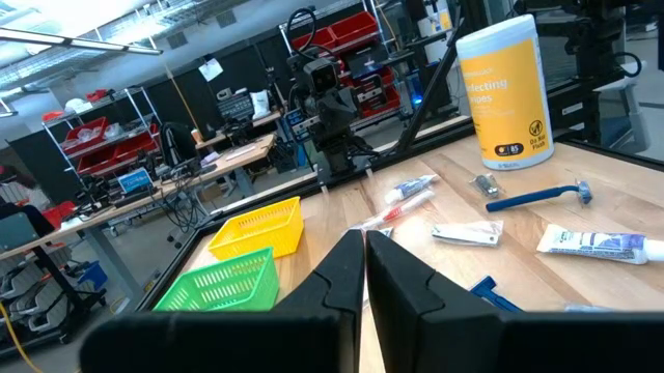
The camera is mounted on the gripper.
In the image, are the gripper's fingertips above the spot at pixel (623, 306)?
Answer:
yep
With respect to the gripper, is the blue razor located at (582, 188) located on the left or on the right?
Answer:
right
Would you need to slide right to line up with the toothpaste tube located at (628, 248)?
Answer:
yep
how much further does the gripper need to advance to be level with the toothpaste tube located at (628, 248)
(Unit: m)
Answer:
approximately 0.156 metres
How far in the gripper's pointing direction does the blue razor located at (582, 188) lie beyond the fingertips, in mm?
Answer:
approximately 269 millimetres
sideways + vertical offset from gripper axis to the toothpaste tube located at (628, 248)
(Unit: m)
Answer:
right 0.242 metres and down 0.090 metres
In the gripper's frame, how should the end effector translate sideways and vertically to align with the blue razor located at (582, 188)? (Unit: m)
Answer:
right 0.277 metres and down 0.075 metres
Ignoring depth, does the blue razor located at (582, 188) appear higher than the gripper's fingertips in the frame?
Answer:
yep
